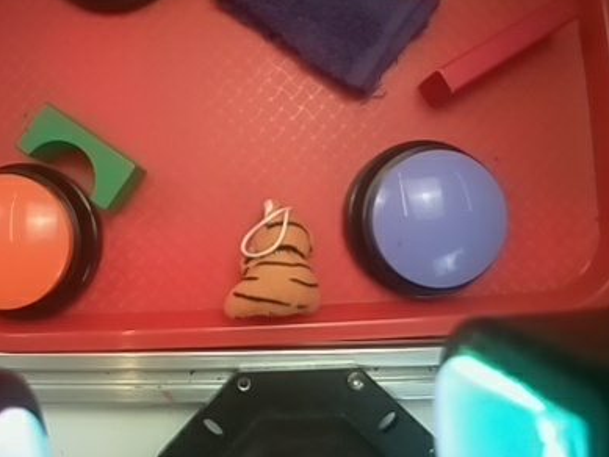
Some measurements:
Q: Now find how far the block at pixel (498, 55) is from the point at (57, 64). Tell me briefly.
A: Around 25.4 cm, point to point.
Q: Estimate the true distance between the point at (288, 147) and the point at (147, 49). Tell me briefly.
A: About 10.3 cm, straight-line.
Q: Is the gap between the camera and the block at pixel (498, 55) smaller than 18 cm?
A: nope
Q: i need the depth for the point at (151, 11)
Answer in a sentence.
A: Its depth is about 29.8 cm.
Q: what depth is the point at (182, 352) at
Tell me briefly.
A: Roughly 28.6 cm from the viewpoint.
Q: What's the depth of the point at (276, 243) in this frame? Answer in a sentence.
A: The point at (276, 243) sits about 27.1 cm away.
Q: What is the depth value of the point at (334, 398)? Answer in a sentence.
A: The depth is 28.4 cm.
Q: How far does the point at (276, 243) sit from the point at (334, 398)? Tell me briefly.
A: Looks like 9.1 cm.
